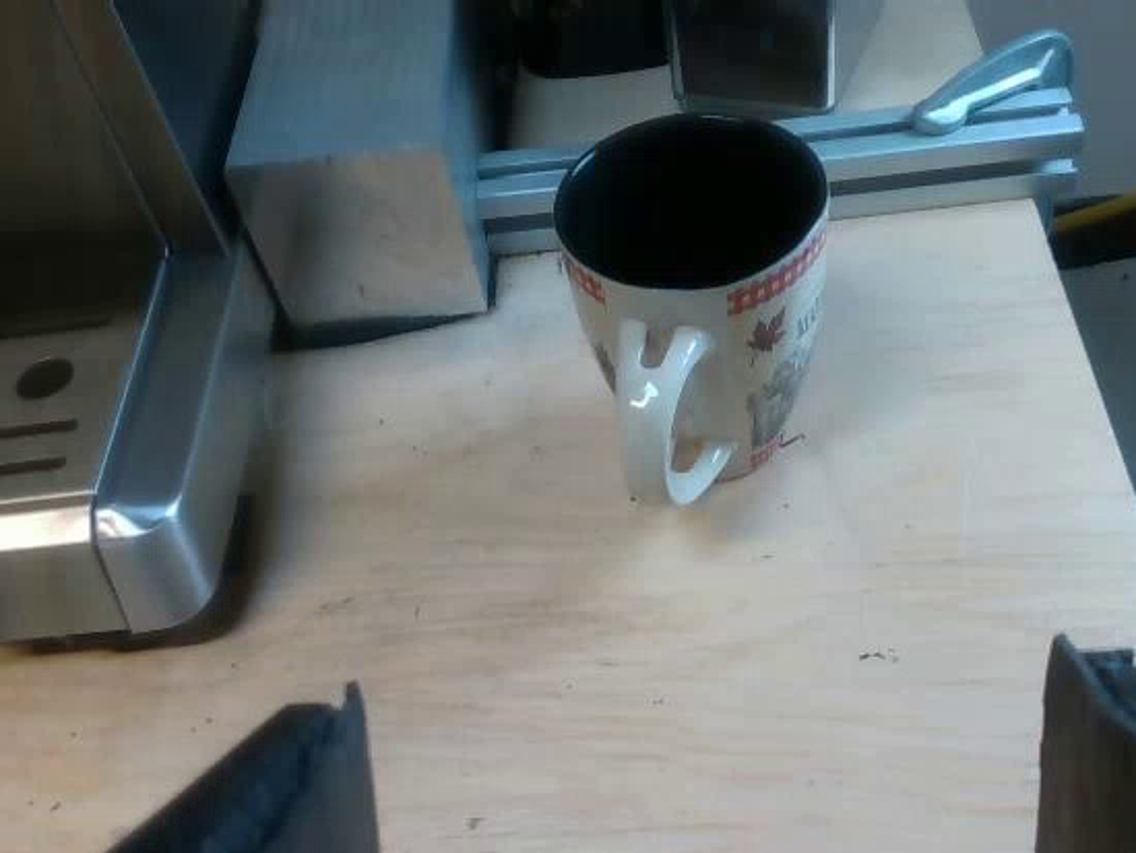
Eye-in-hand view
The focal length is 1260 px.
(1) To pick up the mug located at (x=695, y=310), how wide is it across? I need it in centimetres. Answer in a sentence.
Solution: From the image, the width of the mug located at (x=695, y=310) is estimated at 7.6 centimetres.
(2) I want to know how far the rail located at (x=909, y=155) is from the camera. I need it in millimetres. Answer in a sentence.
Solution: The camera sees the rail located at (x=909, y=155) at a depth of 498 millimetres.
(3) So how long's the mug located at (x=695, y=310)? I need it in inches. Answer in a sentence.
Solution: The span of the mug located at (x=695, y=310) along its longest direction is 4.6 inches.
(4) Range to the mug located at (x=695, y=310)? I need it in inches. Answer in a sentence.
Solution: The z-distance from the camera to the mug located at (x=695, y=310) is 14.1 inches.
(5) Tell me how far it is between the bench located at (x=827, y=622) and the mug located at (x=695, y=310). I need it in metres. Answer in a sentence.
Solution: The estimated distance from the mug located at (x=695, y=310) to the bench located at (x=827, y=622) is 0.111 metres.
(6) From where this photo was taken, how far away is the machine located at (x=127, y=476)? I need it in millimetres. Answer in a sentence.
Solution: Seen from the camera, the machine located at (x=127, y=476) lies at a depth of 393 millimetres.
